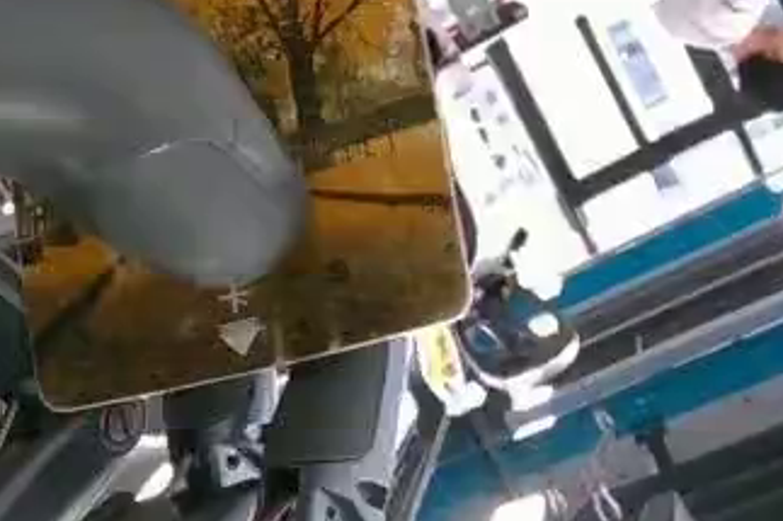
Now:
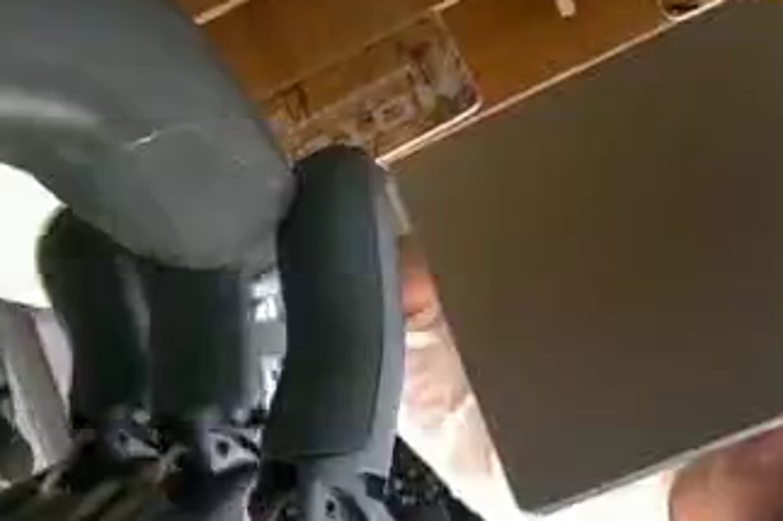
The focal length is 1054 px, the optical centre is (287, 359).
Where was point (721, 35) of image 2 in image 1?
out of view
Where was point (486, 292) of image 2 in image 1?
out of view
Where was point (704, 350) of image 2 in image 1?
out of view
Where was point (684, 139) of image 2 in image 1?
out of view
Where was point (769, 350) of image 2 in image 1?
out of view
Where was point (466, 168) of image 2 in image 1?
out of view
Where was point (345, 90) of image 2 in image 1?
out of view
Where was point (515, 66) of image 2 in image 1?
out of view
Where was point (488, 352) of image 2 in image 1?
out of view
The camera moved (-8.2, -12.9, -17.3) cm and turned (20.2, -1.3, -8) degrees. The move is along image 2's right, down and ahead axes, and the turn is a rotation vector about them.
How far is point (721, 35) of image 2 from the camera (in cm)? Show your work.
Same point in image 1: out of view, so can't triangulate
Estimated depth ≈ 35.7 cm
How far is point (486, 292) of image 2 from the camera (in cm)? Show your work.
Same point in image 1: out of view, so can't triangulate
Estimated depth ≈ 35.6 cm
